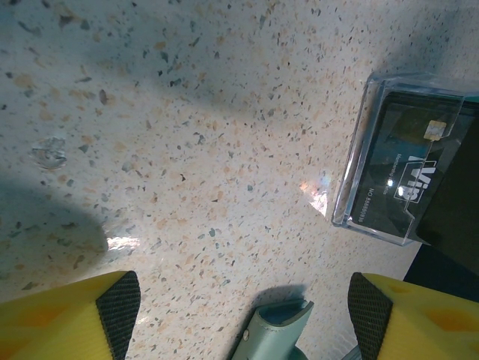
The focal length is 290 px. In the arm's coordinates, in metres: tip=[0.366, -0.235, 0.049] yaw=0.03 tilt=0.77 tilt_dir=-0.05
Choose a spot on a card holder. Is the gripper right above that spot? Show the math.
Card holder: at (281, 331)
Going straight down, the gripper lands at: (180, 232)
Error right in the picture ≈ 0.047 m
Error up in the picture ≈ -0.095 m
Picture right, in the arm's axes = (cos(yaw), sin(yaw)) = (cos(0.03), sin(0.03)) = (1.000, 0.030)
Picture up, in the arm's axes = (-sin(yaw), cos(yaw)) = (-0.030, 1.000)
Move = error right × picture right + error up × picture up = 0.047 × (1.000, 0.030) + (-0.095) × (-0.030, 1.000) = (0.050, -0.094) m
Target = tip + move = (0.366, -0.235) + (0.050, -0.094) = (0.416, -0.329) m
Length of the move = √(0.050² + (-0.094)²) = 0.106 m
Lined up (within 0.02 m)? 0.106 ≥ 0.02, so no
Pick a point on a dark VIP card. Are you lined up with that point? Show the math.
Dark VIP card: at (407, 168)
Going straight down, the gripper lands at: (180, 232)
Error right in the picture ≈ 0.140 m
Error up in the picture ≈ -0.009 m (measured parallel to the ground, though from here the point appears above the landing spot)
Picture right, in the arm's axes = (cos(yaw), sin(yaw)) = (cos(0.03), sin(0.03)) = (1.000, 0.030)
Picture up, in the arm's axes = (-sin(yaw), cos(yaw)) = (-0.030, 1.000)
Move = error right × picture right + error up × picture up = 0.140 × (1.000, 0.030) + (-0.009) × (-0.030, 1.000) = (0.140, -0.005) m
Target = tip + move = (0.366, -0.235) + (0.140, -0.005) = (0.506, -0.240) m
Length of the move = √(0.140² + (-0.005)²) = 0.140 m
Lined up (within 0.02 m)? 0.140 ≥ 0.02, so no
